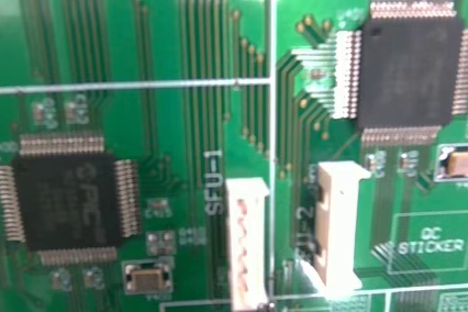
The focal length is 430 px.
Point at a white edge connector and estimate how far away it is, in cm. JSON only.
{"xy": [245, 201], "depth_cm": 4.1}
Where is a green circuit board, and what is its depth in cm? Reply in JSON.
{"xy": [155, 42], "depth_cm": 4.0}
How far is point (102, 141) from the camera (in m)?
0.042
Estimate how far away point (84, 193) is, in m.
0.043
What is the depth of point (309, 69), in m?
0.042
